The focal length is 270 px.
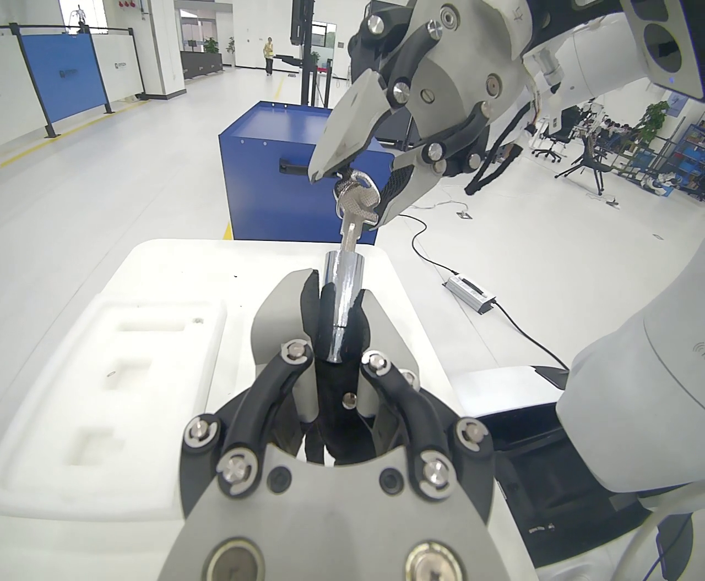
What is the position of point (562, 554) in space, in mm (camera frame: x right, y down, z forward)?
(442, 508, 448)

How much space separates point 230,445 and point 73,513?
0.315 m

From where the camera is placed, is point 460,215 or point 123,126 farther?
point 123,126

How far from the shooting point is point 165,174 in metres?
2.313

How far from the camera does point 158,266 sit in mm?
546

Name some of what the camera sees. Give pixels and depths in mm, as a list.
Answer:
- lock (342, 308): 109 mm

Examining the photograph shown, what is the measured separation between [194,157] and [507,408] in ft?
10.794

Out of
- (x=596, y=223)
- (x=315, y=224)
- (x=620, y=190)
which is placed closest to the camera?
(x=315, y=224)

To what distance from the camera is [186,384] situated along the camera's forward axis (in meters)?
0.329

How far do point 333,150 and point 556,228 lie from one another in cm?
336.0

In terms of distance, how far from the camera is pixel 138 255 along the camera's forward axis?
563 millimetres

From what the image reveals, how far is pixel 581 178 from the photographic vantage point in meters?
4.103

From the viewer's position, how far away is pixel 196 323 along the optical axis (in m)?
0.407

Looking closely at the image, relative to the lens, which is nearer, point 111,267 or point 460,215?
point 111,267

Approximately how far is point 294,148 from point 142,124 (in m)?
4.328

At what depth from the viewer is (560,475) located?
23.29 inches

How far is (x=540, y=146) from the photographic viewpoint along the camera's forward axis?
194.46 inches

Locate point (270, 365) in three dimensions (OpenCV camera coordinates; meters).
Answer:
(-0.021, 0.022, 0.082)
